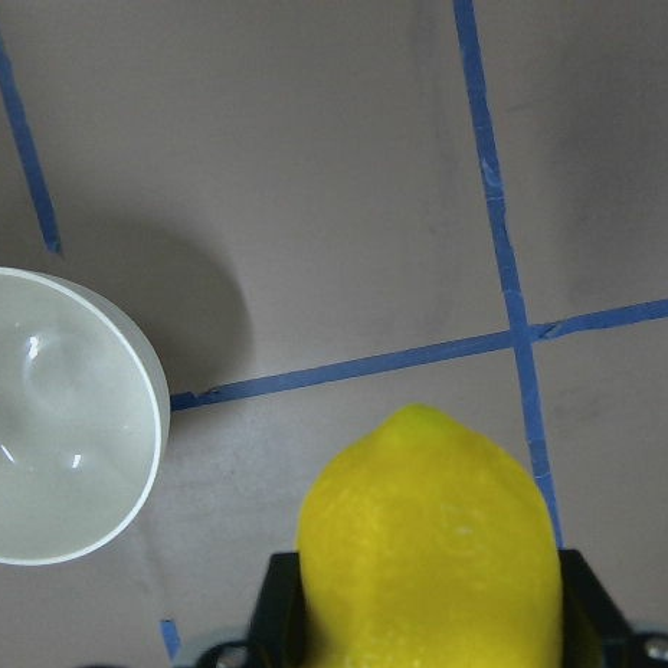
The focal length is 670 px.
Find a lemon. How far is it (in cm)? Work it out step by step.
Location: (431, 565)
Edge pixels: (298, 547), (554, 547)
Size in pixels = 554 - 298 = 256 px
Actual size ≈ 5.5 cm
Depth = focal length · actual size / size in pixels = 670 · 5.5 / 256 = 14.4 cm
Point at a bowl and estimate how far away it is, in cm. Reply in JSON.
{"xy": [41, 396], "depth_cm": 39.1}
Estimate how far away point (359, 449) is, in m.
0.154
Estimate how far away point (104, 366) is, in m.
0.384
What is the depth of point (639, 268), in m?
0.360
